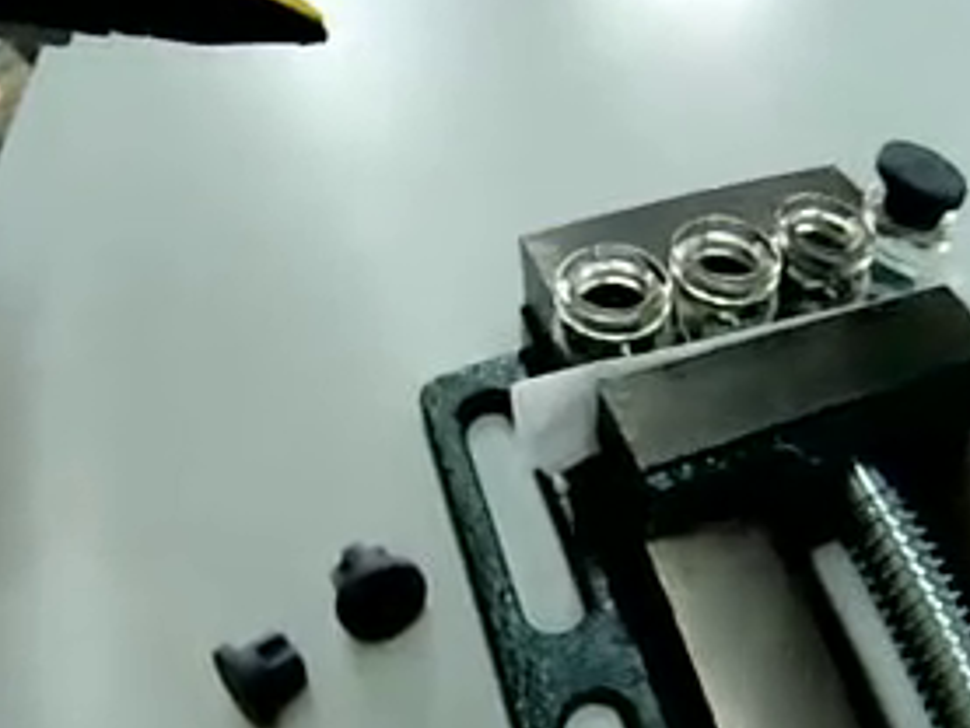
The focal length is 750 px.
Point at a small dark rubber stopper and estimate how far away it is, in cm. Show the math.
Location: (376, 586)
Edges: (334, 577), (417, 614)
Apparent span = √((417 − 334)² + (614 − 577)²) = 91 px
Real span ≈ 1.8 cm
Depth = focal length × real span ÷ apparent span = 750 × 1.8 ÷ 91 = 14.8 cm
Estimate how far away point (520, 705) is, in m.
0.13
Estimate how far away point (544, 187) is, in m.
0.22
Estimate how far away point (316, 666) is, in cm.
15.2
